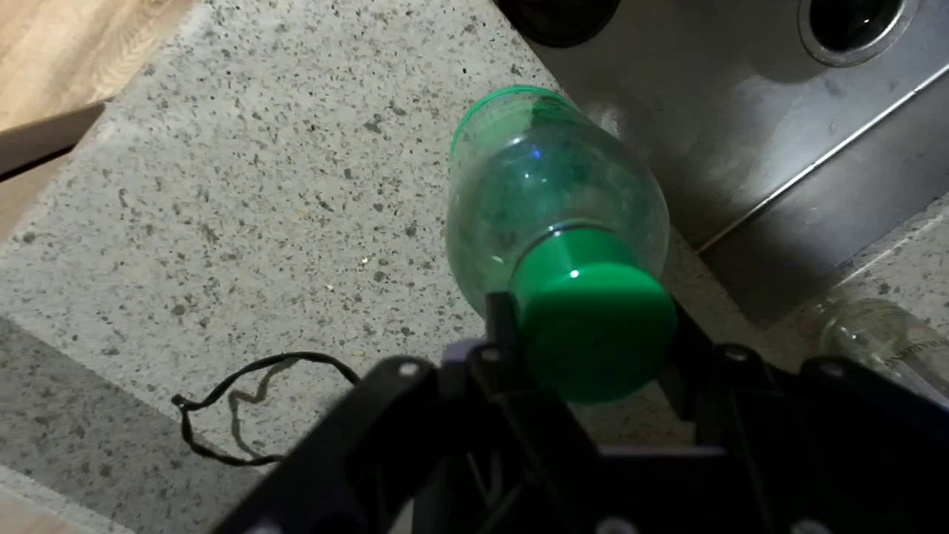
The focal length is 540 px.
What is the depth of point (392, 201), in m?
0.401
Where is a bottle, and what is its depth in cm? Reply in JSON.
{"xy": [549, 178], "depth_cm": 17.9}
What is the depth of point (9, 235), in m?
0.397
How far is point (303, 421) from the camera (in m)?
0.489
